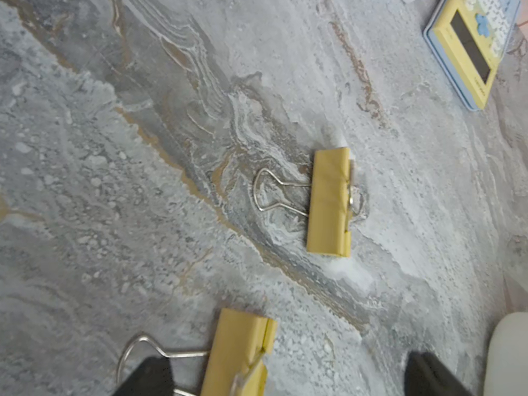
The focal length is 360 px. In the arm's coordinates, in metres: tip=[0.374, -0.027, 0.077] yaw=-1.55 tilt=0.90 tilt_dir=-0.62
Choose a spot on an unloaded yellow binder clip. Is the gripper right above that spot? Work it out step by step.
Unloaded yellow binder clip: pixel (234, 390)
Going straight down, the gripper lands at: (195, 326)
Offset right in the picture ≈ 0.009 m
Offset up in the picture ≈ -0.019 m
Picture right, in the arm's axes = (cos(yaw), sin(yaw)) = (cos(-1.55), sin(-1.55)) = (0.021, -1.000)
Picture up, in the arm's axes = (-sin(yaw), cos(yaw)) = (1.000, 0.021)
Move = offset right × picture right + offset up × picture up = 0.009 × (0.021, -1.000) + (-0.019) × (1.000, 0.021) = (-0.019, -0.009) m
New position = tip + move = (0.374, -0.027) + (-0.019, -0.009) = (0.355, -0.036) m
Length of the move = √((-0.019)² + (-0.009)²) = 0.021 m
Lined up (within 0.02 m)? 0.021 ≥ 0.02, so no
